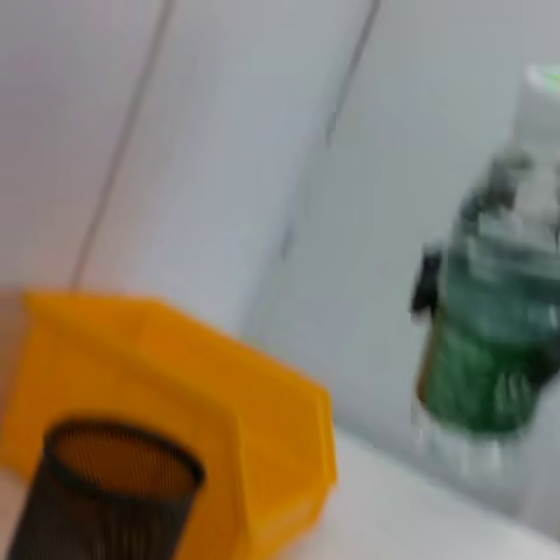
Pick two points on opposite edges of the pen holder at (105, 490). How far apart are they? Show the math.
True size ≈ 7.4 cm
Edge pixels: (32, 480), (183, 529)
Size in pixels = √((183 - 32)² + (529 - 480)²) = 159 px
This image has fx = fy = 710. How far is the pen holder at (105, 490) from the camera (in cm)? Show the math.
Depth = focal length · true size / size in pixels = 710 · 7.4 / 159 = 33.0 cm
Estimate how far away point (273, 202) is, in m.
0.845
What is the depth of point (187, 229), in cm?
68.4
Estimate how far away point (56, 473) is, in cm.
32.4
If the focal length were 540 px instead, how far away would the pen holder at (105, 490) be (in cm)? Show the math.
Depth = focal length · true size / size in pixels = 540 · 7.4 / 159 = 25.1 cm
